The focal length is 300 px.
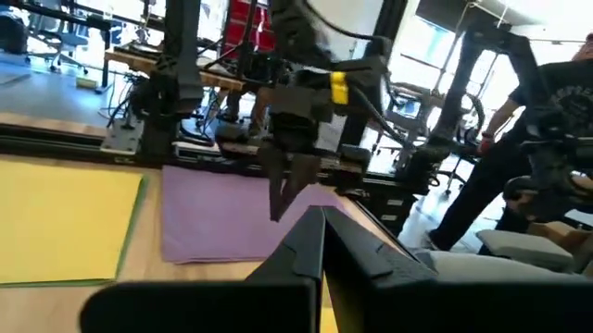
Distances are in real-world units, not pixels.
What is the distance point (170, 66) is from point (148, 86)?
0.052 m

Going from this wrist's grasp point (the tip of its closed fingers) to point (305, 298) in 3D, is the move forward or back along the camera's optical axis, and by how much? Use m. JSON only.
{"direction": "back", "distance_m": 0.074}

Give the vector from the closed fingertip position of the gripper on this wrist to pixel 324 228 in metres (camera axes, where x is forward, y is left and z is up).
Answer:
(-0.023, 0.003, 0.002)

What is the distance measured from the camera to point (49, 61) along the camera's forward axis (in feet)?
12.167

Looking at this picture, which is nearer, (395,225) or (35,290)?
(35,290)

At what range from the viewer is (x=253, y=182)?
55.6cm

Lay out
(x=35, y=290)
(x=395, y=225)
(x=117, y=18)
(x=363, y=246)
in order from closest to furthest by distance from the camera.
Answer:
1. (x=363, y=246)
2. (x=35, y=290)
3. (x=395, y=225)
4. (x=117, y=18)

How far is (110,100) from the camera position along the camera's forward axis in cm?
338.5

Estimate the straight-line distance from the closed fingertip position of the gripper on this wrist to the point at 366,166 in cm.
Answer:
25.5

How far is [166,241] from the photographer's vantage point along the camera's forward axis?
1.117 feet

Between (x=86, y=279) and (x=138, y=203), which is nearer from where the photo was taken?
(x=86, y=279)

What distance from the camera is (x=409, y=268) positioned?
63 mm

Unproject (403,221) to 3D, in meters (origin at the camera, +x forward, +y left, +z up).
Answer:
(0.747, -0.262, -0.130)

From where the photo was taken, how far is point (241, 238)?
0.389m

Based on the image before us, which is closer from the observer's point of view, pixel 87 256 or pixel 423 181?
pixel 87 256

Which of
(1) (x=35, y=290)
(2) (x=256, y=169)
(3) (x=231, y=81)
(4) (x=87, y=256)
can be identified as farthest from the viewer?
(3) (x=231, y=81)

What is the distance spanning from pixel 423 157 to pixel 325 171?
0.260 metres

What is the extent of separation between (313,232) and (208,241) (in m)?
0.310

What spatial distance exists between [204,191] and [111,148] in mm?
164

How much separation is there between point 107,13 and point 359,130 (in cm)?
415.0

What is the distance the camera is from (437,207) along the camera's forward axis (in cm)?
307.1

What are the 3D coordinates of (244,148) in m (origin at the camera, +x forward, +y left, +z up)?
(0.363, 0.066, 0.025)

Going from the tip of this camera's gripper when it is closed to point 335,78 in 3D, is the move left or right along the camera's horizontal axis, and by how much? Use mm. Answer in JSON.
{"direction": "right", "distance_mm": 35}

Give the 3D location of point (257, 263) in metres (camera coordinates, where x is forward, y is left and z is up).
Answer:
(0.352, 0.049, -0.110)

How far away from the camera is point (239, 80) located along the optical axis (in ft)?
6.724

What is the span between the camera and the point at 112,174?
1.463ft
